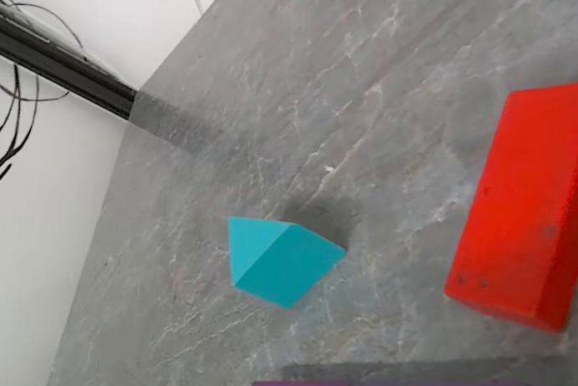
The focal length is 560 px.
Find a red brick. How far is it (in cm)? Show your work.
Position in the image: (555, 147)
Edges: (502, 317), (572, 84)
Apparent size = sqrt((572 - 502)**2 + (317 - 84)**2) = 243 px
True size ~ 6.1 cm
Distance from the camera = focal length * true size / apparent size = 560 * 6.1 / 243 = 14.1 cm
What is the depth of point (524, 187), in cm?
15.0
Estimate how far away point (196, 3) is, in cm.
61.1
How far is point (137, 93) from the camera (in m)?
0.698
